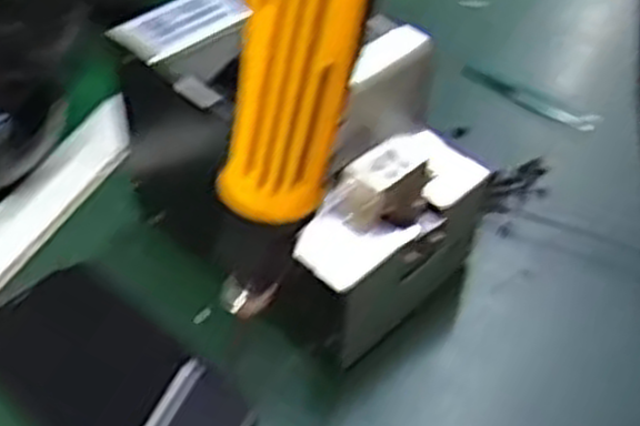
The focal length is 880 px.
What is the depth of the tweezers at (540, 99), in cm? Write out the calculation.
Edges: (461, 71), (596, 127)
Real size across the view ≈ 11.5 cm
Size in pixels = sqrt((596 - 461)^2 + (127 - 71)^2) = 146 px
Distance from the camera = focal length * real size / size in pixels = 880 * 11.5 / 146 = 69.3 cm
